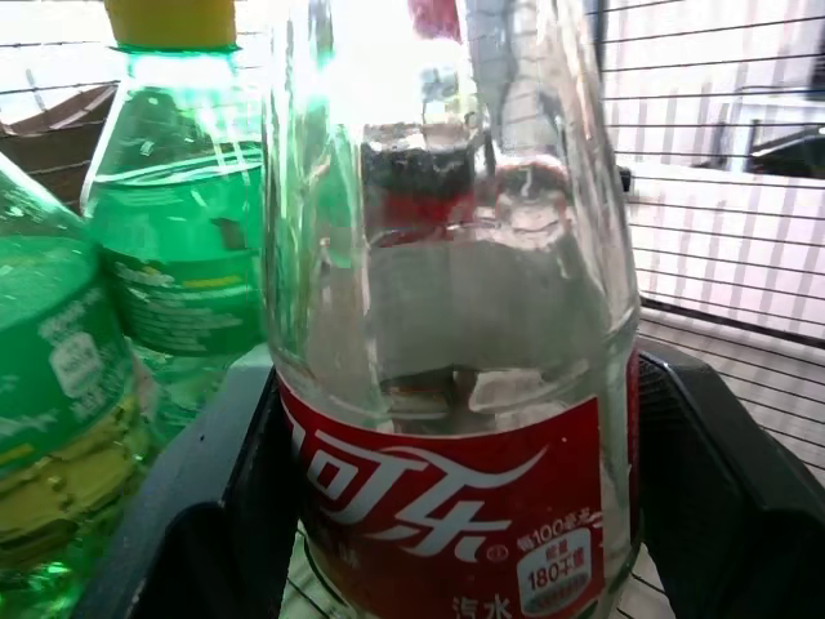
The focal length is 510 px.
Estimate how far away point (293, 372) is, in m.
0.07
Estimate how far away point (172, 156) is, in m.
0.12
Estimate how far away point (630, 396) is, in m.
0.07
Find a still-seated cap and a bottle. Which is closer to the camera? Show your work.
Still-seated cap: pixel (161, 25), depth ≈ 10.6 cm
Bottle: pixel (442, 506), depth ≈ 6.1 cm
Depths: 6.1 < 10.6
Closer to the camera: bottle
